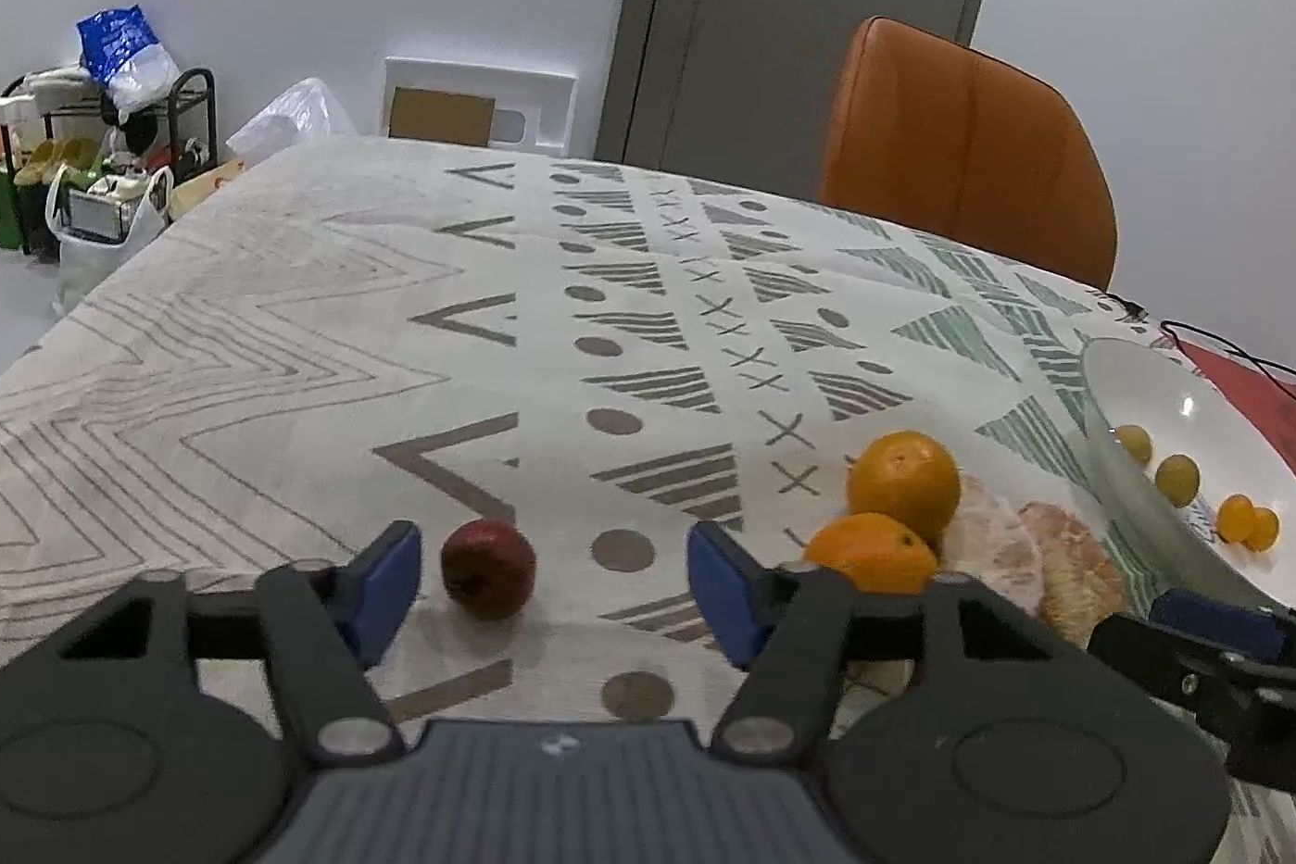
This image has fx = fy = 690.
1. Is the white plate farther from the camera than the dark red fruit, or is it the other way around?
the white plate
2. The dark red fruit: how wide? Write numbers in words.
two centimetres
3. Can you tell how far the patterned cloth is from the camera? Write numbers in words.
twenty-six centimetres
